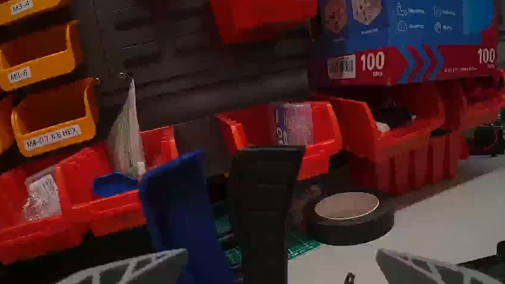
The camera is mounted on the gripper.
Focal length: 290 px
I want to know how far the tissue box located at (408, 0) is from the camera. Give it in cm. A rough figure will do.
Depth: 26 centimetres.
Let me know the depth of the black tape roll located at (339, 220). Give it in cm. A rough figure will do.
Looks like 33 centimetres.
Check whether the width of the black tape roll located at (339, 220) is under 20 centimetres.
Yes
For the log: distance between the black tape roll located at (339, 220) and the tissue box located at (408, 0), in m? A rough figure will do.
approx 0.23 metres
